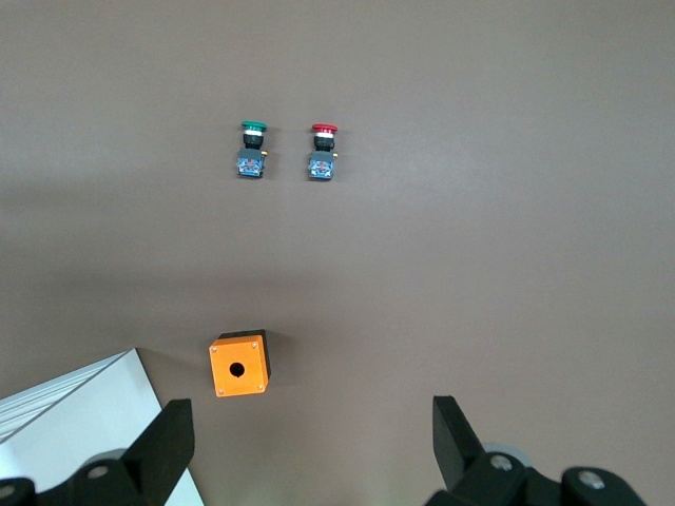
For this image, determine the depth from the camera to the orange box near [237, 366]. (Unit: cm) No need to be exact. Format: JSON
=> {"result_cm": 60}
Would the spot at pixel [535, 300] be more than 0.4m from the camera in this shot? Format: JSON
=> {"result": true}
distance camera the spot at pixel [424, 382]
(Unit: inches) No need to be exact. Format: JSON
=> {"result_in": 26}
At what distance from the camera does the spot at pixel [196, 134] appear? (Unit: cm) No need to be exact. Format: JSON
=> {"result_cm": 61}
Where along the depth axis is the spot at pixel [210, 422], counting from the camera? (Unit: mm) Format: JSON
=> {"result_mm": 666}
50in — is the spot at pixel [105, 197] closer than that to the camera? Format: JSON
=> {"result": true}
